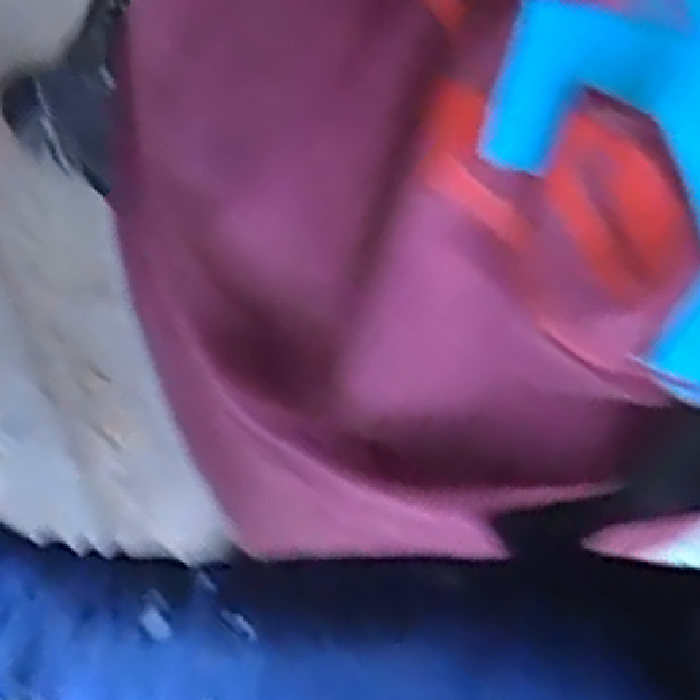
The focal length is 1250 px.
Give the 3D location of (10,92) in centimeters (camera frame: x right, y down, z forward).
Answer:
(-37.4, -28.4, 134.1)

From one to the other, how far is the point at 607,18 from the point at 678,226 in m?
0.04

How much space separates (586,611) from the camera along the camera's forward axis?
1.201 ft

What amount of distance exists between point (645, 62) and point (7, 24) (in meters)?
1.26

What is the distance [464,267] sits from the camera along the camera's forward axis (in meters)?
0.30

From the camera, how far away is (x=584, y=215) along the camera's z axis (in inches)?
9.25

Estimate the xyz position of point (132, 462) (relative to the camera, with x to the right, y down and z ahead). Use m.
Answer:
(-0.219, 0.113, 1.244)

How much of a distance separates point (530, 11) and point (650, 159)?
0.115 feet

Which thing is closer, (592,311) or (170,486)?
(592,311)

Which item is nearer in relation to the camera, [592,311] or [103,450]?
[592,311]

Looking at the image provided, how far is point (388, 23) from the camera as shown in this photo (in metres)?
0.30

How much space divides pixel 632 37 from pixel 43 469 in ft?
3.58

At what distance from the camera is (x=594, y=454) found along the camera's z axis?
0.37 metres

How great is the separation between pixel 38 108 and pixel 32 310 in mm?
223

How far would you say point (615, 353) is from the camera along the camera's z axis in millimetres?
255

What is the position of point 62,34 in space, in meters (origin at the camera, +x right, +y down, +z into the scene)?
(-0.324, -0.357, 1.380)

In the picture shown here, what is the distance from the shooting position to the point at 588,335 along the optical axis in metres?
0.26

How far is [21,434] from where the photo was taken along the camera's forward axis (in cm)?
122.4

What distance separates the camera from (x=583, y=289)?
248 millimetres

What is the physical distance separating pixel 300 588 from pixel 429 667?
0.143ft
